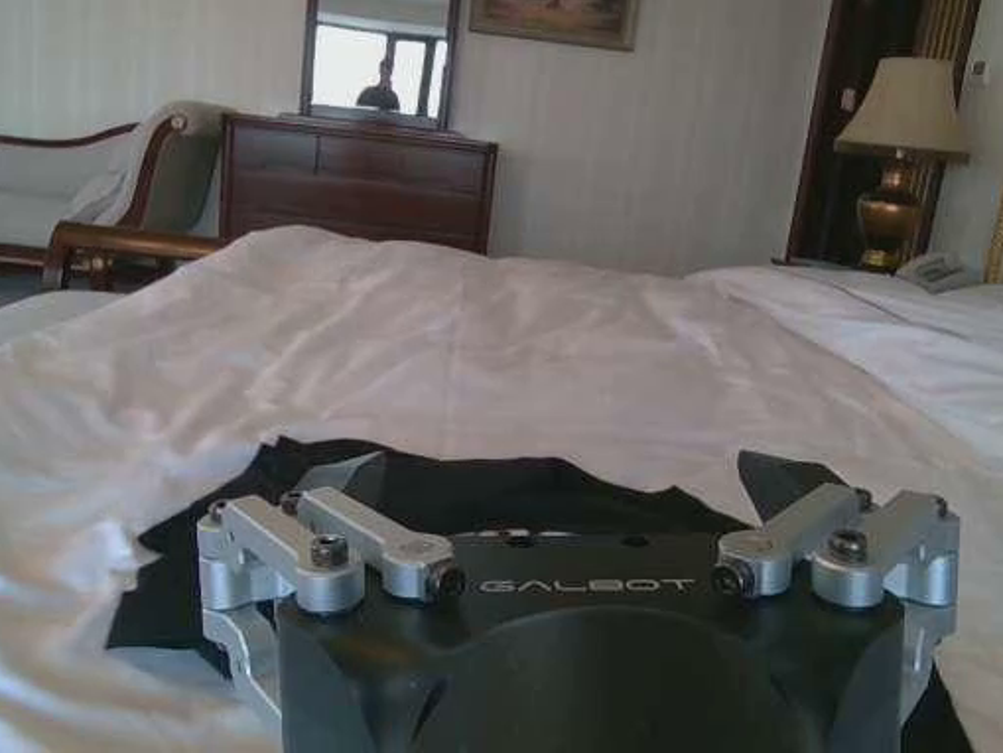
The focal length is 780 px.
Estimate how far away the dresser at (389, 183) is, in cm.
324.8
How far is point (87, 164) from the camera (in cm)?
346.4
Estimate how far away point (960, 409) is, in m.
0.922
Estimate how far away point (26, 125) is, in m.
3.559
